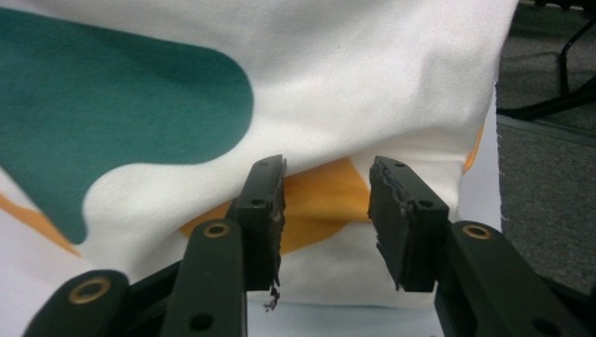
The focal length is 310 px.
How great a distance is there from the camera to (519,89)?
4.182 ft

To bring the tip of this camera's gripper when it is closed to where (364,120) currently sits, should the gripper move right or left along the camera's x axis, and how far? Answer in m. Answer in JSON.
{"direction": "right", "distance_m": 0.022}

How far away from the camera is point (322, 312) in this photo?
0.597ft

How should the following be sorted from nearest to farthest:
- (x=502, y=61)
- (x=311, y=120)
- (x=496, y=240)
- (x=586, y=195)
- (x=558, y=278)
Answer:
1. (x=496, y=240)
2. (x=311, y=120)
3. (x=558, y=278)
4. (x=586, y=195)
5. (x=502, y=61)

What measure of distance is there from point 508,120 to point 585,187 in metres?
0.331

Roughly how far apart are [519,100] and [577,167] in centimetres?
34.6

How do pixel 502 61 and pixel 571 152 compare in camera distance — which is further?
pixel 502 61

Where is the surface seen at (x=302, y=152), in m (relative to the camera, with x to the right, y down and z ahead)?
(0.002, -0.007, 0.134)

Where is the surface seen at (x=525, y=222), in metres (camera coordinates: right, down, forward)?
(0.680, 0.163, 0.906)

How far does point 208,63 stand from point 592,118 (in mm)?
1553

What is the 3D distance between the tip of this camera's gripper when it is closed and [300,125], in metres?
0.039

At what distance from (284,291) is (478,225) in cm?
12.2

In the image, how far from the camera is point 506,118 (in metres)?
1.165

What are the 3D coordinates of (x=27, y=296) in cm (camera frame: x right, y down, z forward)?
(-16.8, 8.1, 19.0)

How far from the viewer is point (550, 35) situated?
1.516 metres

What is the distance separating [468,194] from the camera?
23.2 cm

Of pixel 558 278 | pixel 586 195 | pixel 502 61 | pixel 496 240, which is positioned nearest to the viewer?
pixel 496 240

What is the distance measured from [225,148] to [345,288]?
99mm

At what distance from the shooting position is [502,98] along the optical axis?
1240 millimetres

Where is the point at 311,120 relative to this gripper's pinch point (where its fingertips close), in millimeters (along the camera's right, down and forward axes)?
(-2, -29, 32)

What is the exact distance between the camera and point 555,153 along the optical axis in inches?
41.73

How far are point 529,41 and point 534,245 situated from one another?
1149 millimetres

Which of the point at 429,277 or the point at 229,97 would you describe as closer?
the point at 429,277

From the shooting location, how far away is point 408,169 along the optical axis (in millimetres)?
94

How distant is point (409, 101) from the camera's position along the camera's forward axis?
0.140 m

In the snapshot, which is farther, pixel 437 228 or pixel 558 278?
pixel 558 278

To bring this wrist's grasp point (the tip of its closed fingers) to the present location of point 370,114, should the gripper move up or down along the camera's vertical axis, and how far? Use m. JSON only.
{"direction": "up", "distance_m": 0.031}
